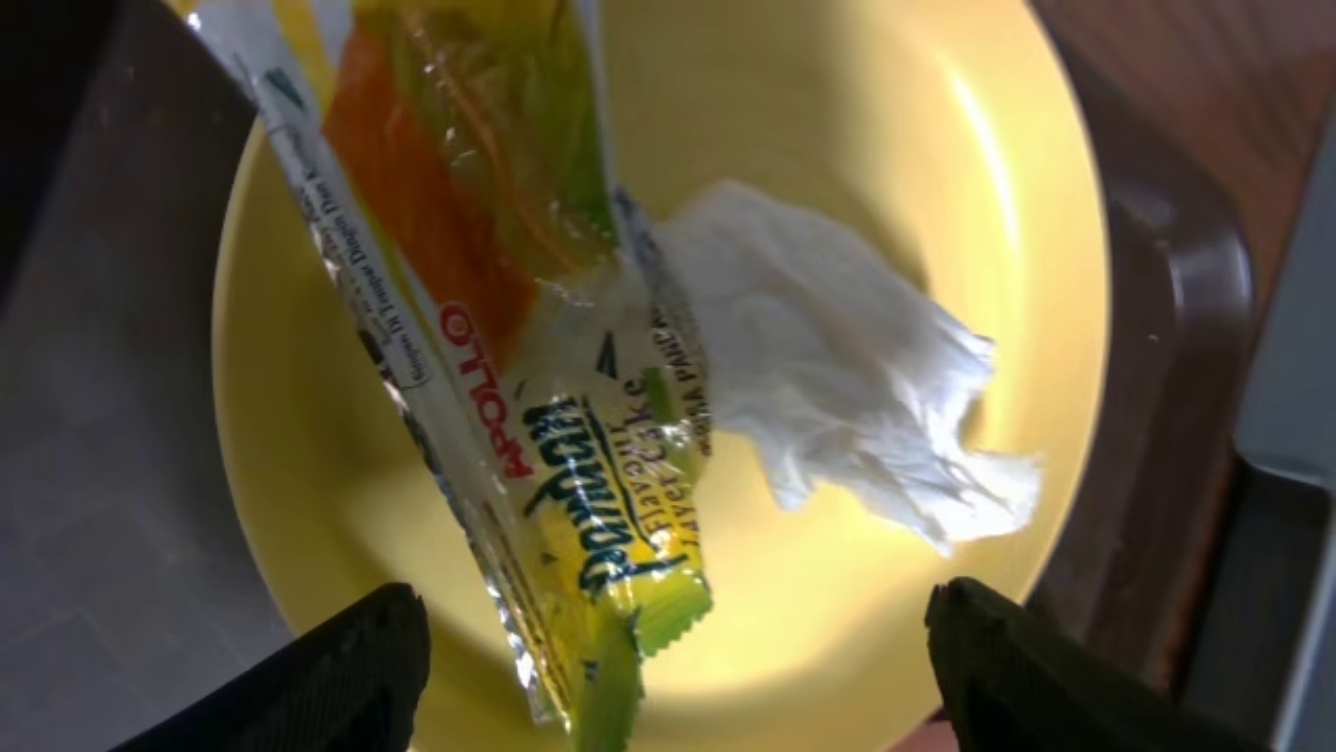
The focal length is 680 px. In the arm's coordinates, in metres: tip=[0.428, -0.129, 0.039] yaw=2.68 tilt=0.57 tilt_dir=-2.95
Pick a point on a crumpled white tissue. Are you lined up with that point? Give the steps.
Crumpled white tissue: at (836, 377)
Where the gripper would land: (607, 560)
Gap right in the image: about 0.045 m
Gap up in the image: about 0.030 m
Image right, in the arm's axes = (cos(yaw), sin(yaw)) = (cos(2.68), sin(2.68)) = (-0.895, 0.445)
Image up, in the arm's axes = (-sin(yaw), cos(yaw)) = (-0.445, -0.895)
Move = gap right * image right + gap up * image up = 0.045 * (-0.895, 0.445) + 0.030 * (-0.445, -0.895) = (-0.054, -0.007) m
Target = tip + move = (0.428, -0.129) + (-0.054, -0.007) = (0.374, -0.136) m
Distance to move = sqrt((-0.054)^2 + (-0.007)^2) = 0.054 m
Lined up (within 0.02 m)? 0.054 >= 0.02, so no
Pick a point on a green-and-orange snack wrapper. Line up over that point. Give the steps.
Green-and-orange snack wrapper: at (502, 356)
Where the gripper would land: (607, 560)
Gap right in the image: about -0.018 m
Gap up in the image: about 0.036 m
Image right, in the arm's axes = (cos(yaw), sin(yaw)) = (cos(2.68), sin(2.68)) = (-0.895, 0.445)
Image up, in the arm's axes = (-sin(yaw), cos(yaw)) = (-0.445, -0.895)
Move = gap right * image right + gap up * image up = -0.018 * (-0.895, 0.445) + 0.036 * (-0.445, -0.895) = (0.000, -0.040) m
Target = tip + move = (0.428, -0.129) + (0.000, -0.040) = (0.428, -0.169) m
Distance to move = sqrt(0.000^2 + (-0.040)^2) = 0.040 m
Lined up to begin with (within 0.02 m)? 0.040 >= 0.02, so no
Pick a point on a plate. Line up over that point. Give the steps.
Plate: at (940, 168)
Where the gripper would land: (607, 560)
Gap right in the image: about 0.084 m
Gap up in the image: about 0.074 m
Image right, in the arm's axes = (cos(yaw), sin(yaw)) = (cos(2.68), sin(2.68)) = (-0.895, 0.445)
Image up, in the arm's axes = (-sin(yaw), cos(yaw)) = (-0.445, -0.895)
Move = gap right * image right + gap up * image up = 0.084 * (-0.895, 0.445) + 0.074 * (-0.445, -0.895) = (-0.108, -0.029) m
Target = tip + move = (0.428, -0.129) + (-0.108, -0.029) = (0.320, -0.158) m
Distance to move = sqrt((-0.108)^2 + (-0.029)^2) = 0.112 m
Lined up to begin with (within 0.02 m)? 0.112 >= 0.02, so no
